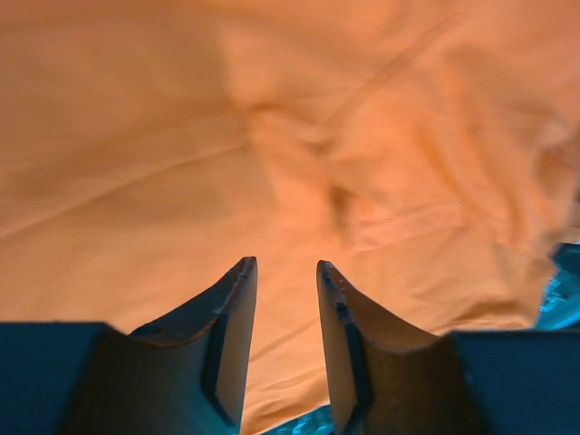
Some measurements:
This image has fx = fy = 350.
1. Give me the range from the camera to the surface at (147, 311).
19.1cm
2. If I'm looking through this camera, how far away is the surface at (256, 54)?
14.3cm
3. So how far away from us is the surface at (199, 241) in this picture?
18.1cm
